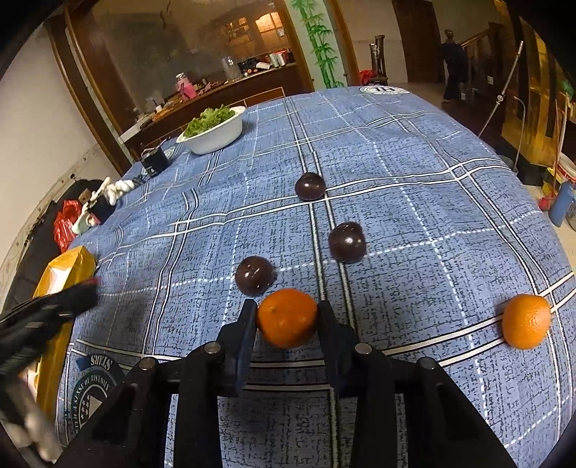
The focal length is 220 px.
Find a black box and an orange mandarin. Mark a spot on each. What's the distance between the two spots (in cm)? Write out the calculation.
Black box: pixel (155, 162), depth ≈ 39.7 cm
Orange mandarin: pixel (286, 317), depth ≈ 10.5 cm
Difference across the image ≈ 35.9 cm
Depth difference = 39.7 - 10.5 = 29.2 cm
Total distance = sqrt(difference across the image^2 + depth difference^2) = sqrt(35.9^2 + 29.2^2) = 46.3 cm
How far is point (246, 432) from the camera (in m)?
0.093
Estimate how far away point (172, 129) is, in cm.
102.9
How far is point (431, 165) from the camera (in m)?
0.183
